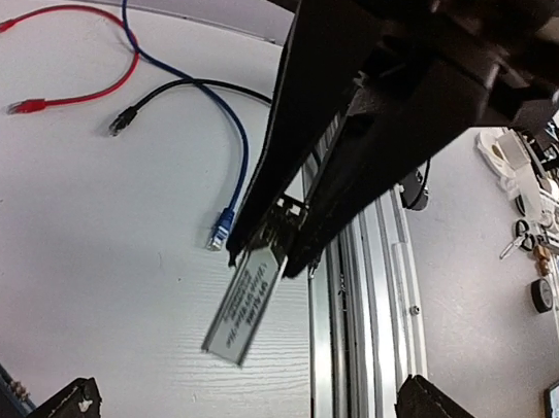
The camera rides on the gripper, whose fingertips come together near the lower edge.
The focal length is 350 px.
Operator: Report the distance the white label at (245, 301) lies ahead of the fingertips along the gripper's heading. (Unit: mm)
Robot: 17 mm.
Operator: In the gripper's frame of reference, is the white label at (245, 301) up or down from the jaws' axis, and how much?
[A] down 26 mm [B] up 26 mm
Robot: B
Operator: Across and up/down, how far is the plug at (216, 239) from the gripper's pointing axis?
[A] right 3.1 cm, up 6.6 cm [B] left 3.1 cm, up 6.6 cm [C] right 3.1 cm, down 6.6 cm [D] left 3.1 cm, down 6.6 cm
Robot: D
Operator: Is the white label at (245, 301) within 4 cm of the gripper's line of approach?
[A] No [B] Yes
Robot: B
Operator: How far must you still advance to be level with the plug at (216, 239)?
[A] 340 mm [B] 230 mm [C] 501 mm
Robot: B
